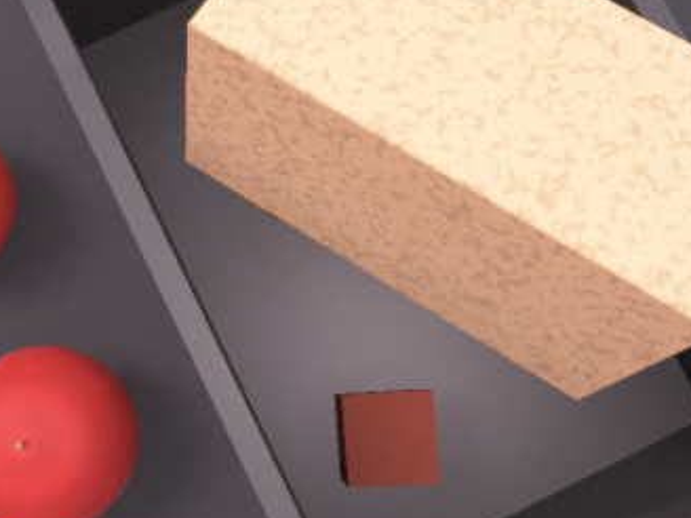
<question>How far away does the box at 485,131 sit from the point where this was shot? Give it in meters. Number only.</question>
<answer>0.254</answer>
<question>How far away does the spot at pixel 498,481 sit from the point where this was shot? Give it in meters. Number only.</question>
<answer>0.423</answer>
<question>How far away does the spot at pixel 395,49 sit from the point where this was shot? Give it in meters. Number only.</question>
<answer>0.258</answer>
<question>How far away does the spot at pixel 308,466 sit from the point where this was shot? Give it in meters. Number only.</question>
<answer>0.415</answer>
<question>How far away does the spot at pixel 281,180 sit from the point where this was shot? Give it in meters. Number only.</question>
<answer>0.304</answer>
